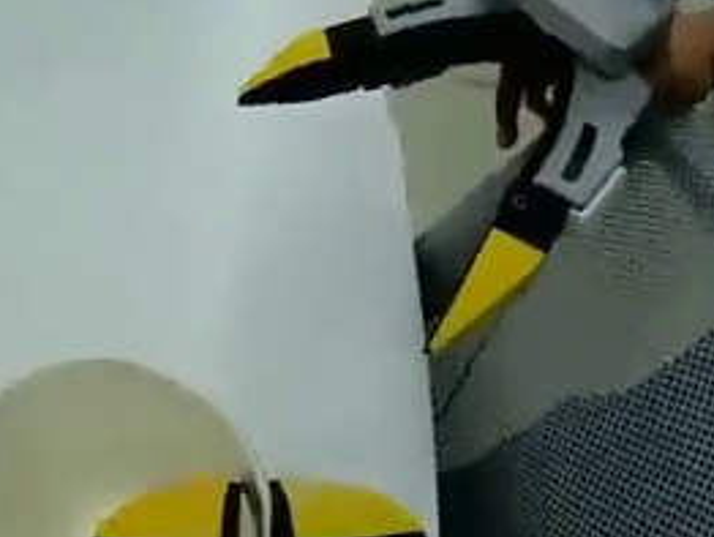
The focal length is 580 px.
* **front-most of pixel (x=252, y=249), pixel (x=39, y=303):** pixel (x=39, y=303)
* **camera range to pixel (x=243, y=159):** 36.0 cm
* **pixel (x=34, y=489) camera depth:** 10.9 cm
